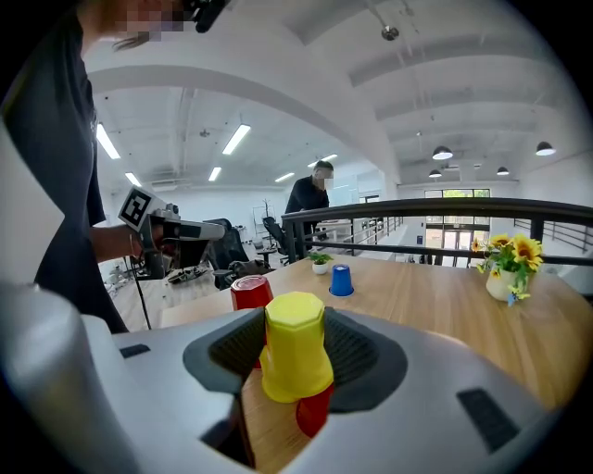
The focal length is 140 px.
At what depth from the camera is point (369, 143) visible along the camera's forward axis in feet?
7.722

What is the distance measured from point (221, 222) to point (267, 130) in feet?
11.190

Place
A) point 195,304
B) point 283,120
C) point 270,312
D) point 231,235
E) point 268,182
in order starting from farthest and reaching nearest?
point 268,182 > point 283,120 > point 231,235 > point 195,304 > point 270,312

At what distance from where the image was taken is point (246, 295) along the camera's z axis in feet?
0.506

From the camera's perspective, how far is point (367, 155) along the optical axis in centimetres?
253.6

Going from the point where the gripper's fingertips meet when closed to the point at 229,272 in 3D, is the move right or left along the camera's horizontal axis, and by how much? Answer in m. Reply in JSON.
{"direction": "left", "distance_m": 0.491}

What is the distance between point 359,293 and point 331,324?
13.13 inches

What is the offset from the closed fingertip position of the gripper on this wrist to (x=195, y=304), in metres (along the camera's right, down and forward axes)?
(-0.323, 0.157, 0.277)

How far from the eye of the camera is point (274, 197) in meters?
6.878

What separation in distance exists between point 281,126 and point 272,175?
11.014ft

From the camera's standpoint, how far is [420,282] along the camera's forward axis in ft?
1.112

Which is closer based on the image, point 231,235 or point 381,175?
point 231,235

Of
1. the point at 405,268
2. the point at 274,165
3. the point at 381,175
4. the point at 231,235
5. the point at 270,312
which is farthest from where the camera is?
the point at 274,165

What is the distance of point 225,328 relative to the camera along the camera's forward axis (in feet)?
0.208

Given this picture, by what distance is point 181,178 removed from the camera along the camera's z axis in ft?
13.623

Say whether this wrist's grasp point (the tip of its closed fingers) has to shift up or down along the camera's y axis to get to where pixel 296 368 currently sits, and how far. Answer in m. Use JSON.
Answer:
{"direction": "down", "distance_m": 0.047}

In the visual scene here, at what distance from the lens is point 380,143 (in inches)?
117.00

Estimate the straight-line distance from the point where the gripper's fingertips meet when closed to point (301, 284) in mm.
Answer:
381

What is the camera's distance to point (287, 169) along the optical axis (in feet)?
20.387

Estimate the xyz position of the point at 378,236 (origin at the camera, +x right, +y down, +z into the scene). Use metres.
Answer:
(2.199, -0.115, 3.386)

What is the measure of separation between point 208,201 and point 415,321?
6427 millimetres

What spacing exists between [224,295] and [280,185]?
726.1cm

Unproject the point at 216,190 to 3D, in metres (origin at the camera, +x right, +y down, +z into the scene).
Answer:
(-3.319, -2.132, 5.235)

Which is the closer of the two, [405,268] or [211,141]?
[405,268]

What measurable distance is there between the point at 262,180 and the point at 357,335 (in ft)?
23.315

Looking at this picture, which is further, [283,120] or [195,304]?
[283,120]

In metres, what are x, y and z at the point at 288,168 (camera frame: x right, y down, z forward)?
(-0.318, -3.413, 6.097)
